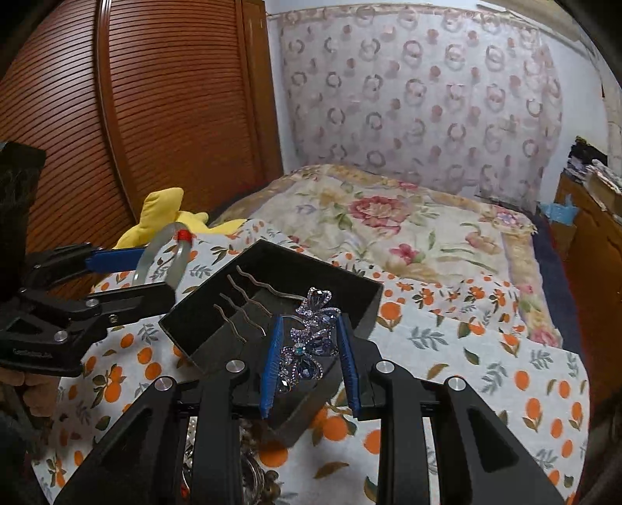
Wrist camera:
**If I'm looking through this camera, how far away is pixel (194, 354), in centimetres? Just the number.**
19.6

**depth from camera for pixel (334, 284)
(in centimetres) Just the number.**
19.9

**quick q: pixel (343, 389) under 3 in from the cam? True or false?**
False.

